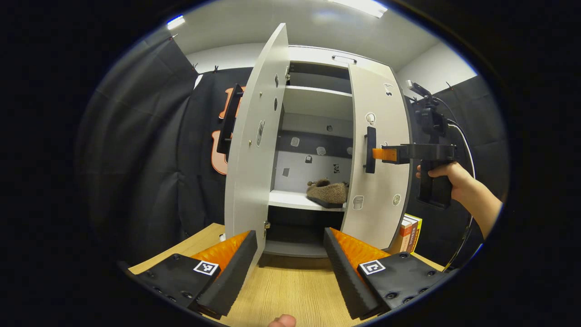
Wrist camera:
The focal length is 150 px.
Input: Could you estimate how far point (381, 162) is from the camera? Answer in cm. Roughly is fine.
Output: 37 cm.
Input: I'm trying to figure out if point (203, 116) or point (379, 143) is closer to the camera. Which?
Output: Point (379, 143).
Input: Distance of point (406, 223) relative to point (381, 162)? Answer in cm. Roughly is fine.
Output: 27 cm.
Input: In this picture, how far from the camera is point (316, 159)? Answer in cm. Roughly is fine.
Output: 73 cm.
Input: Which of the two, point (406, 223) or point (191, 80), is further from the camera?
Output: Point (191, 80).
